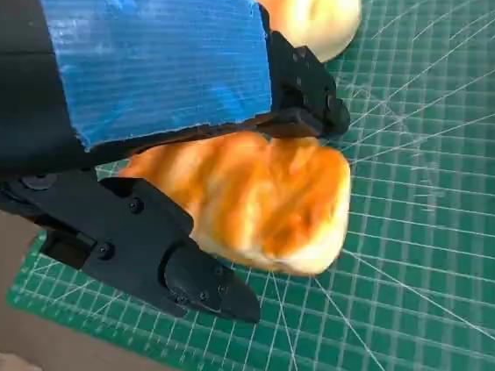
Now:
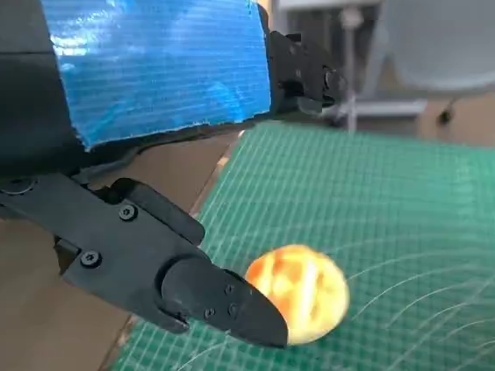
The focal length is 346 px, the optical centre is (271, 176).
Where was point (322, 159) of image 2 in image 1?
out of view
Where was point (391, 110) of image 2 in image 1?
out of view
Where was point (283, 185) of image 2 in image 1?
out of view
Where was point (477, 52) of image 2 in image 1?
out of view
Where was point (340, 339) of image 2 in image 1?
[352, 61]
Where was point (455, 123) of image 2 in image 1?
out of view
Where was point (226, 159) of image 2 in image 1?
out of view
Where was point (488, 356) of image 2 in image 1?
out of view
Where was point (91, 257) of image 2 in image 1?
on the gripper
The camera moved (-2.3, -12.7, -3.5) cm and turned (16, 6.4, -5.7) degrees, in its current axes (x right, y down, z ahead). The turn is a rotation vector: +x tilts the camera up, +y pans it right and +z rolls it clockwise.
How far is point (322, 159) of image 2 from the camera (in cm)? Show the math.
In image 1: out of view, so can't triangulate
Depth: about 38.9 cm
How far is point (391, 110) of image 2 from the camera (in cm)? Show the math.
In image 1: out of view, so can't triangulate
Depth: about 137.1 cm
